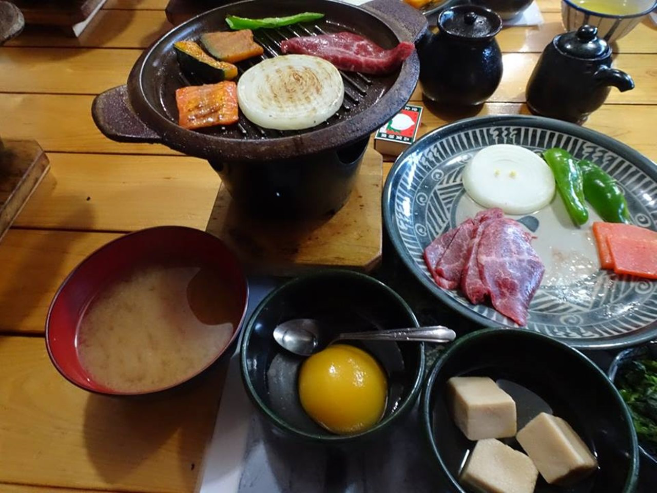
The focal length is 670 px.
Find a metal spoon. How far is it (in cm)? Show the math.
Pixel: (319, 338)
Endpoints: (274, 337), (455, 334)
Apparent span = √((455 − 274)² + (337 − 334)²) = 181 px
Real span ≈ 11.1 cm
Distance from the camera = focal length × real span ÷ apparent span = 670 × 11.1 ÷ 181 = 41.1 cm
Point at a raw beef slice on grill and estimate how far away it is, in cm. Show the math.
Pixel: (350, 51)
Endpoints: (281, 42), (406, 58)
Apparent span = √((406 − 281)² + (58 − 42)²) = 126 px
Real span ≈ 8.6 cm
Distance from the camera = focal length × real span ÷ apparent span = 670 × 8.6 ÷ 126 = 45.7 cm
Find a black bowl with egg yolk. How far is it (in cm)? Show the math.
Pixel: (339, 317)
Endpoints: (242, 376), (417, 321)
Apparent span = √((417 − 242)² + (376 − 321)²) = 183 px
Real span ≈ 11.1 cm
Distance from the camera = focal length × real span ÷ apparent span = 670 × 11.1 ÷ 183 = 40.6 cm
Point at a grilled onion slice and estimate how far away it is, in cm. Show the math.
Pixel: (290, 93)
Endpoints: (237, 96), (344, 87)
Apparent span = √((344 − 237)² + (96 − 87)²) = 107 px
Real span ≈ 6.7 cm
Distance from the camera = focal length × real span ÷ apparent span = 670 × 6.7 ÷ 107 = 42.0 cm
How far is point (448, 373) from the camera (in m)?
0.392
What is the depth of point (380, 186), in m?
0.497
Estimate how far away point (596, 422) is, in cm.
37.8
